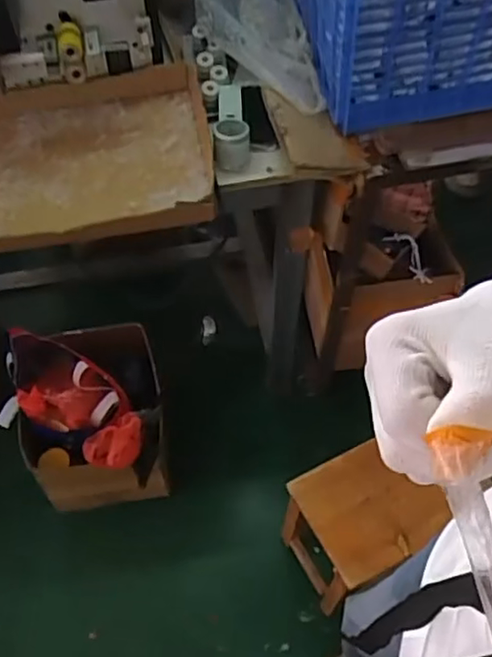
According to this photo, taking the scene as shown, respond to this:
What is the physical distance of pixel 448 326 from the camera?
0.288 meters

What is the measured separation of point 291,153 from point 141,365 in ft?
2.020

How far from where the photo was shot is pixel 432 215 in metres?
1.253

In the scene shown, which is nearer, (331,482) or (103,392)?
(331,482)

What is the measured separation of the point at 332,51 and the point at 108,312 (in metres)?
0.841

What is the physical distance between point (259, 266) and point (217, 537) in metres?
0.682

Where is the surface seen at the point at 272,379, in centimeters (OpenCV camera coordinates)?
(6.3, 12.6, 151.0)

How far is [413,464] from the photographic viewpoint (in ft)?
0.905

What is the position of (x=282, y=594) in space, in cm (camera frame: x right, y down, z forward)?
(7.5, 54.8, 124.3)

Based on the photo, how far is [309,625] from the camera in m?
1.213

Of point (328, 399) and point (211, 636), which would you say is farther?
point (328, 399)

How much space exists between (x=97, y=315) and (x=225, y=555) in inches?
26.38

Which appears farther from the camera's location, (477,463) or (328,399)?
(328,399)

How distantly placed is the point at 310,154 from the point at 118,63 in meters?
0.319

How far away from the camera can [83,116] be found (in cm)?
102.3

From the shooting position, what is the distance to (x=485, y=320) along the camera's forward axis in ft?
0.949

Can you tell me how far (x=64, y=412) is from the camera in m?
1.146

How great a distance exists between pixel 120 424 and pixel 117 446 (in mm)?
59

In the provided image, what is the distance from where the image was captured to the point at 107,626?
1209 mm

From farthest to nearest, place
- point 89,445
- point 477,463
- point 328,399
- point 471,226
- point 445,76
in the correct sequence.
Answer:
point 471,226 > point 328,399 > point 89,445 > point 445,76 > point 477,463

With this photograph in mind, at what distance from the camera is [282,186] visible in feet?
3.274

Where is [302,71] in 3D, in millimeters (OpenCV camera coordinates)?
(86, -398, 1035)

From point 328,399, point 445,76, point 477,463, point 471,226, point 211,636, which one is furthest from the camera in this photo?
point 471,226
